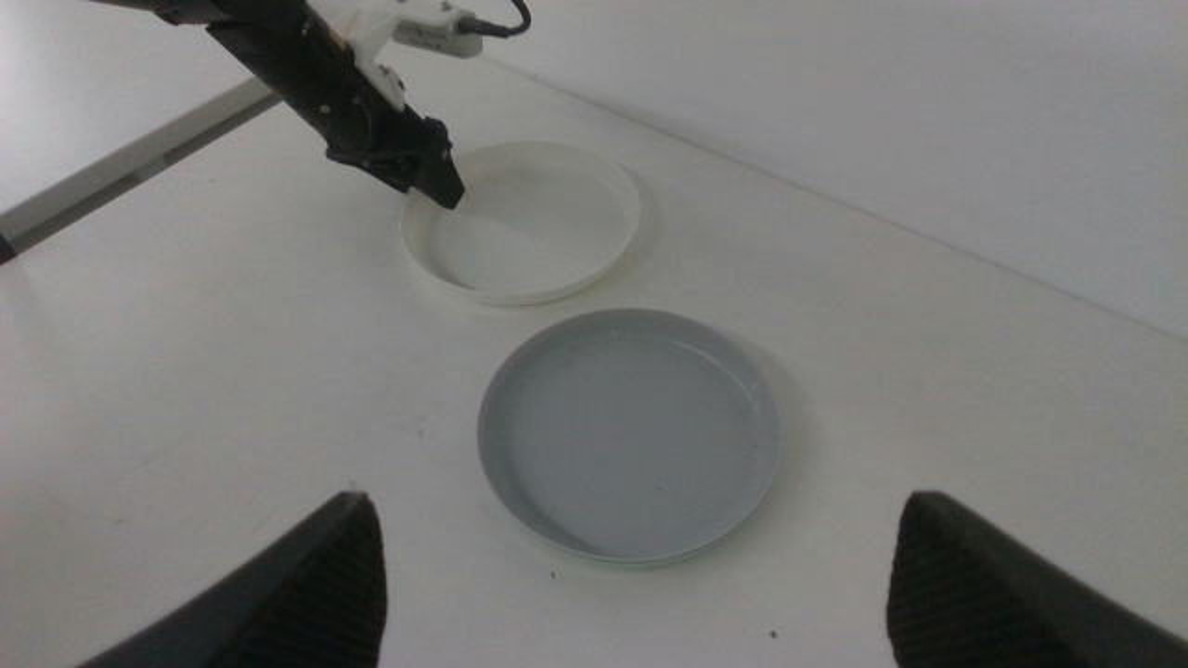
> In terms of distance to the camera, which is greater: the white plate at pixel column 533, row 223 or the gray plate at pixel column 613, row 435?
white plate
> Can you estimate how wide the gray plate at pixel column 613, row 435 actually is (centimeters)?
18.4
